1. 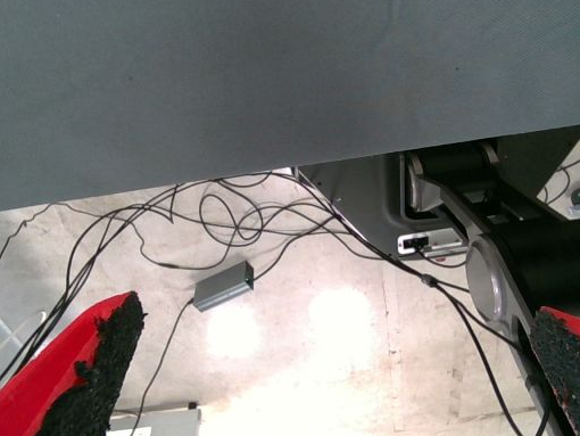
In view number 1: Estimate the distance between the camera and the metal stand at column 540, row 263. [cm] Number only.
50

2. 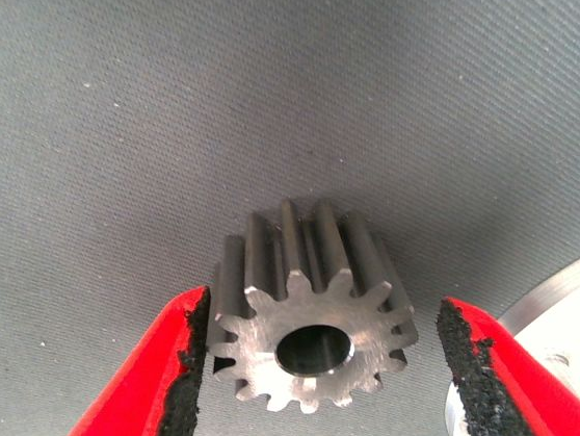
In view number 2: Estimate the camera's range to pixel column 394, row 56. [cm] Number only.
8

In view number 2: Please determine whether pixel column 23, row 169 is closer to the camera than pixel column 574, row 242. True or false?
True

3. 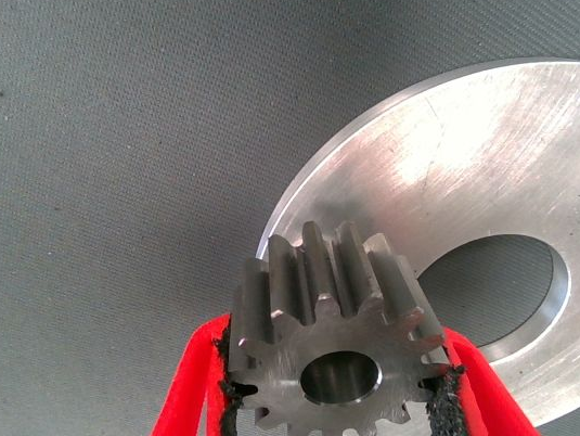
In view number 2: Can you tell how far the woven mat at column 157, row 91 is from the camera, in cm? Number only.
7

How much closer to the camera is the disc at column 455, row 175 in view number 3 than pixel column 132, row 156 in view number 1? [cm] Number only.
13

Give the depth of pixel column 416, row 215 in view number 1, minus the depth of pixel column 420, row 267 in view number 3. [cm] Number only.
84

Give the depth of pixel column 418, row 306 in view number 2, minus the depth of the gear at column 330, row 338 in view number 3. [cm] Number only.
4

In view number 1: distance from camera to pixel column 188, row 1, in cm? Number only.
19

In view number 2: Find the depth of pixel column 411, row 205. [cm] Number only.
9

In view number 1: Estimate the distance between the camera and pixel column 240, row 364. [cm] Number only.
177

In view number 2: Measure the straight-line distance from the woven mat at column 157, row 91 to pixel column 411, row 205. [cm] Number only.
6

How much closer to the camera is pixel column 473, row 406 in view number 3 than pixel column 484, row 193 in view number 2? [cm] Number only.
2

